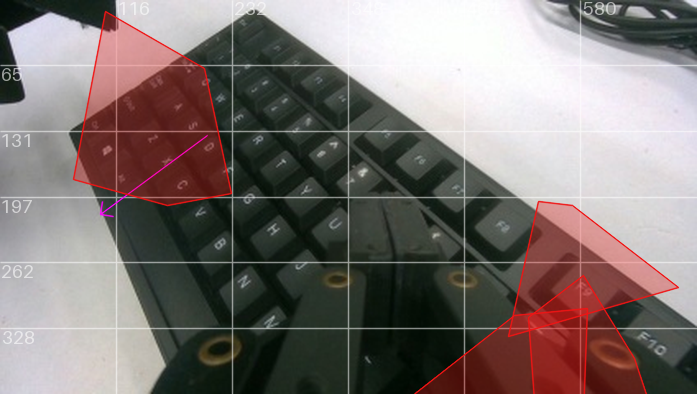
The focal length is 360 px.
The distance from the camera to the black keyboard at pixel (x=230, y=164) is 15.3 centimeters.
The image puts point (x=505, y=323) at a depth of 5.6 centimeters.
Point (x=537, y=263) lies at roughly 11.1 centimeters from the camera.
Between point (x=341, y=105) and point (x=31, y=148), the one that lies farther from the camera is point (x=31, y=148).
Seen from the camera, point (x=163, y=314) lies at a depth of 12.9 centimeters.
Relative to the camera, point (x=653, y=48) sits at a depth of 17.2 centimeters.
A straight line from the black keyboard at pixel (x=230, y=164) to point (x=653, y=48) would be 20.7 centimeters long.
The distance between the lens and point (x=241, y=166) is 15.3 centimeters.
